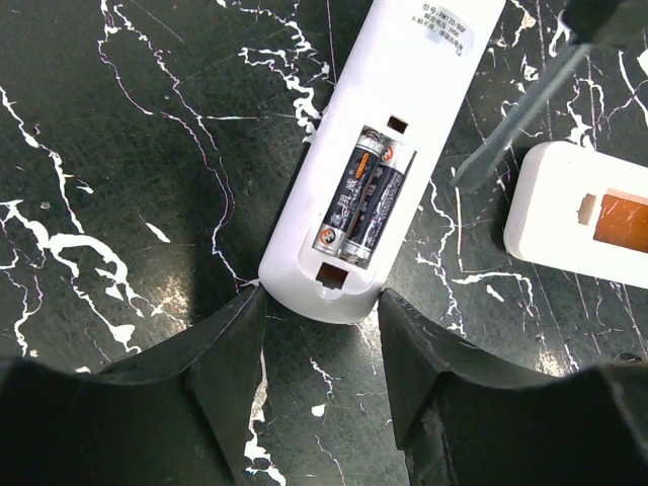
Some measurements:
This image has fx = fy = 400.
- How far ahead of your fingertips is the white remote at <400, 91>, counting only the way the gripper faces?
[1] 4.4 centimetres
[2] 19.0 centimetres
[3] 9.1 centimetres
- 1
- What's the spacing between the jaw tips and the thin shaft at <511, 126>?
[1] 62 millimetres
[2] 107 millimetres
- 2
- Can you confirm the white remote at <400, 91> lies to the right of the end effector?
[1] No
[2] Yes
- 2
